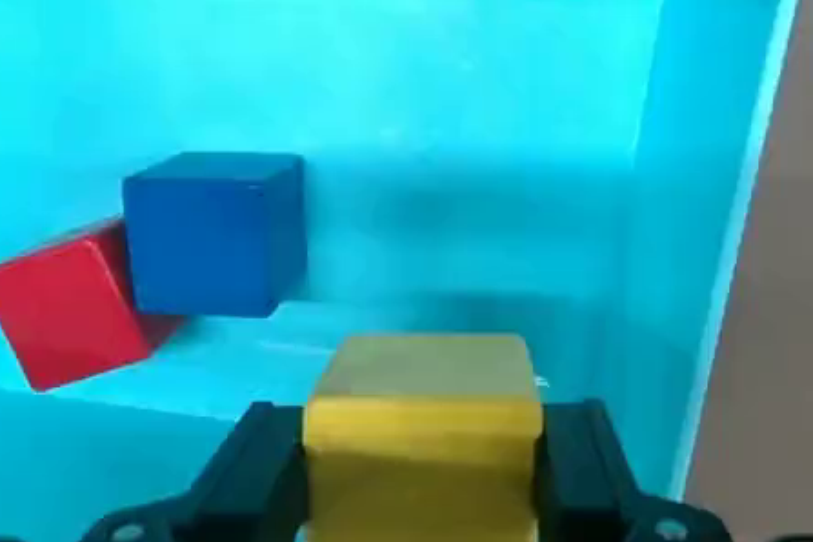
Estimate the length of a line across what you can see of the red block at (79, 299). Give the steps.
True size ≈ 5.0 cm
Edge pixels: (56, 240), (108, 370)
Size in the image = √((108 − 56)² + (370 − 240)²) = 140 px
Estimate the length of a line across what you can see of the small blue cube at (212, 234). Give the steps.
True size ≈ 6.2 cm
Edge pixels: (128, 234), (304, 234)
Size in the image = 304 − 128 = 176 px
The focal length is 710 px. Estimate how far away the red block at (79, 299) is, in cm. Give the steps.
Depth = focal length × true size / size in the image = 710 × 5.0 / 140 = 25.4 cm
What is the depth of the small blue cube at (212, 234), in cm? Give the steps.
Depth = focal length × true size / size in the image = 710 × 6.2 / 176 = 25.0 cm
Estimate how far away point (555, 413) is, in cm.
13.3
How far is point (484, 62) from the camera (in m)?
0.269
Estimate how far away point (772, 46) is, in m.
0.169
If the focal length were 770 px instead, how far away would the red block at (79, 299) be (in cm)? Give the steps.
Depth = focal length × true size / size in the image = 770 × 5.0 / 140 = 27.5 cm
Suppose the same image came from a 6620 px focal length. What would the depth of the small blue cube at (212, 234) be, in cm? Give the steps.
Depth = focal length × true size / size in the image = 6620 × 6.2 / 176 = 233.2 cm
